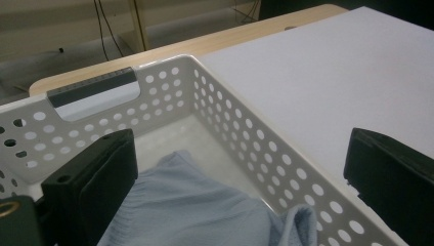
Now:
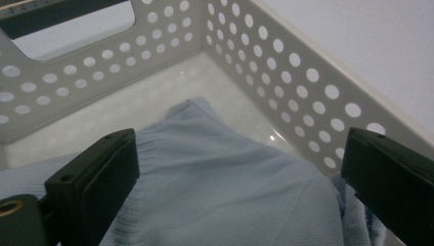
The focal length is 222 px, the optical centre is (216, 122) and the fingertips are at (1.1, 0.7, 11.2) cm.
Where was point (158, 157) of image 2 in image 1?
[146, 195]
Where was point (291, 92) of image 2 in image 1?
[250, 146]
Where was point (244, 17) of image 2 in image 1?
[216, 93]
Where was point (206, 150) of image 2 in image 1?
[183, 189]
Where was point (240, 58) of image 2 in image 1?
[216, 121]
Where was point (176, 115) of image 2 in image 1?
[165, 163]
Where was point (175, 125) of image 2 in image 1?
[163, 171]
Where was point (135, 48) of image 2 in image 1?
[139, 112]
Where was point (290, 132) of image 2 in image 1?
[255, 179]
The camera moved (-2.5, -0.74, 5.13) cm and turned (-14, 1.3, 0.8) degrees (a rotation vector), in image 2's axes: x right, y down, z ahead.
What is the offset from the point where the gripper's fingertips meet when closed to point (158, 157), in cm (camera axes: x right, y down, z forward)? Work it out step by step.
Same point in image 1: (146, 195)
Lens distortion: small
With the camera's turn undone = (146, 195) rotated by (14, -1.3, -0.8) degrees = (145, 140)
Shift in y = 140 − 157 = -17 px
Pixels from centre = 140 − 122 = 18 px
Depth = (focal length × move down − pixels from centre × move ahead) / shift = (222 × (-0.74) − 18 × 5.13) / (-17) = (-164.28 − 92.34) / (-17) = -256.62 / (-17) = 15.1 cm
Right of the camera = (x − centre x) × depth / focal length = (158 − 216) × 15.1 / 222 = -3.9 cm
Down from the camera = (y − centre y) × depth / focal length = (157 − 122) × 15.1 / 222 = 2.4 cm
From the fingertips = (right, down, depth) − fingertips = (-3.9, 2.4, 15.1) − (1.1, 0.7, 11.2) = (-5.0, 1.7, 3.9) cm
Between the fingers? no
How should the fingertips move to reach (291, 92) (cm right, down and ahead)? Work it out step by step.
Same point in image 1: (250, 146)
Lens distortion: small
With the camera's turn undone = (250, 146) rotated by (14, -1.3, -0.8) degrees = (245, 91)
Shift in x = 245 − 291 = -46 px
Pixels from centre = 245 − 216 = 29 px
Depth = (focal length × move right − pixels from centre × move ahead) / shift = (222 × (-2.5) − 29 × 5.13) / (-46) = (-555 − 148.77) / (-46) = -703.77 / (-46) = 15.3 cm
Right of the camera = (x − centre x) × depth / focal length = (291 − 216) × 15.3 / 222 = 5.2 cm
Down from the camera = (y − centre y) × depth / focal length = (92 − 122) × 15.3 / 222 = -2.1 cm
From the fingertips = (right, down, depth) − fingertips = (5.2, -2.1, 15.3) − (1.1, 0.7, 11.2) = (4.1, -2.8, 4.1) cm
Between the fingers? no
